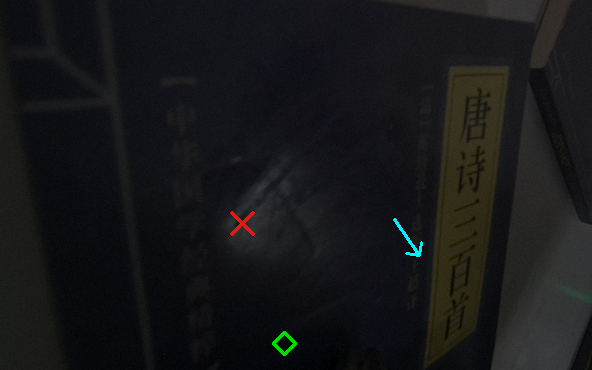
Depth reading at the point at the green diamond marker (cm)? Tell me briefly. About 8.5 centimetres from the camera.
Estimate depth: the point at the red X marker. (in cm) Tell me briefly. About 7.1 centimetres.
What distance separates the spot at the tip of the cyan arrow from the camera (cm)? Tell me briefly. Looks like 10.5 centimetres.
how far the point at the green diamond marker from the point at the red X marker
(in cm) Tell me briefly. About 3.0 centimetres, straight-line.
